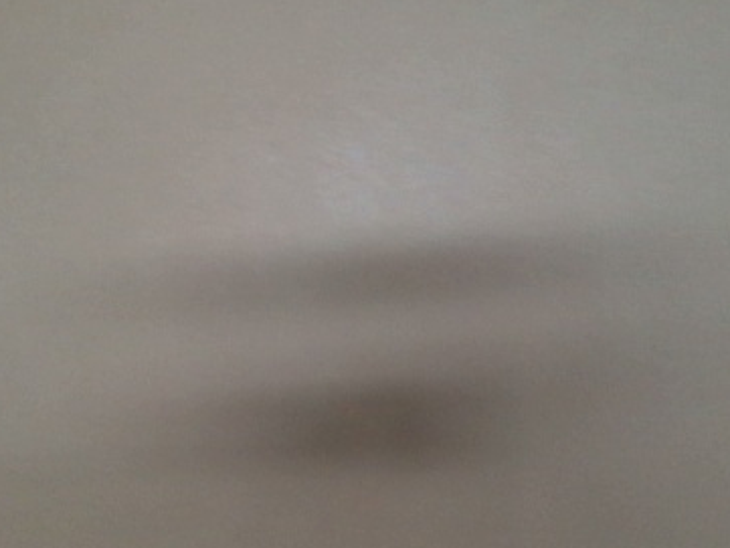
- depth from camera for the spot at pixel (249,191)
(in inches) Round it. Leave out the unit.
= 16
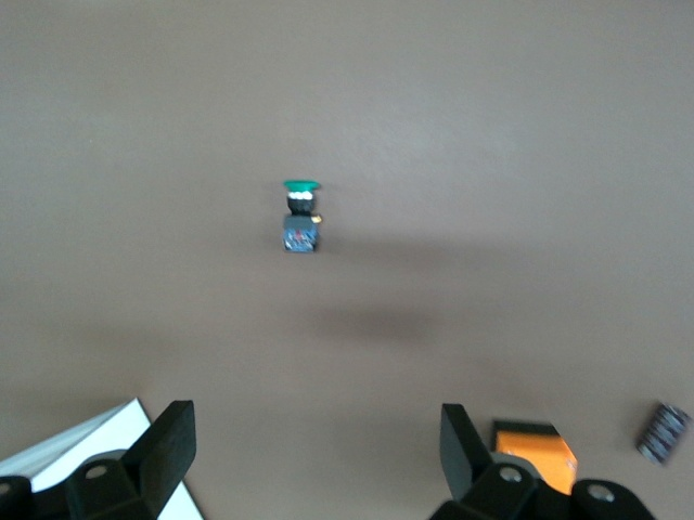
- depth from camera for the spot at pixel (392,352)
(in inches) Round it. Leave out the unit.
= 20
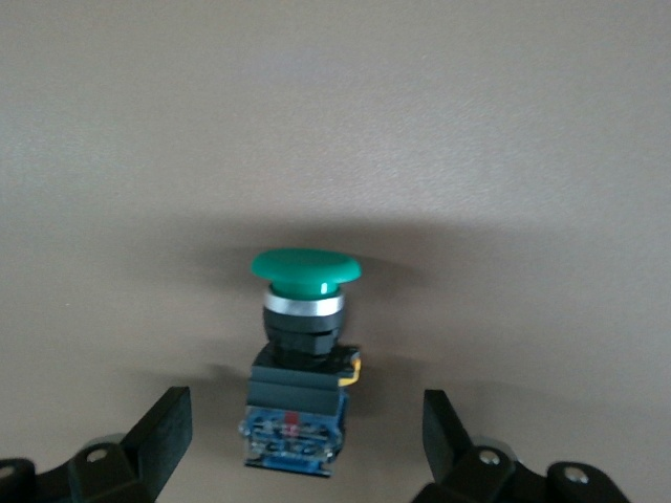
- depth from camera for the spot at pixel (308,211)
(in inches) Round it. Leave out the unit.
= 7
